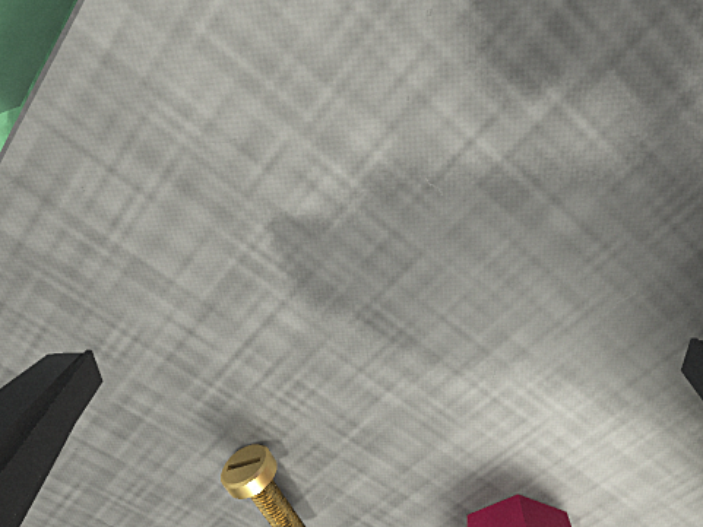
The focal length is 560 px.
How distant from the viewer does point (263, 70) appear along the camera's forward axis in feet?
0.463

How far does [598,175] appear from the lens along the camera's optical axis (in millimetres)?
148

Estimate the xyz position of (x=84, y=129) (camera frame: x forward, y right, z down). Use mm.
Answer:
(151, -70, -35)

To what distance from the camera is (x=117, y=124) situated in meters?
0.150

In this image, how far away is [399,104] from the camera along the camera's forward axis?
5.61 inches

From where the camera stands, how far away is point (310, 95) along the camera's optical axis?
143 mm

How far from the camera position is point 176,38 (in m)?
0.139

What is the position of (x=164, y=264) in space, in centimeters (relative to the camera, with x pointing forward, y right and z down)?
(16.9, -5.6, 0.1)

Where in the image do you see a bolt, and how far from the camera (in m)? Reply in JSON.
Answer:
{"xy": [256, 482], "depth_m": 0.186}

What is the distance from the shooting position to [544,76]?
0.137 meters

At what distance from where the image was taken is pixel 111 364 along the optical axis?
0.188m
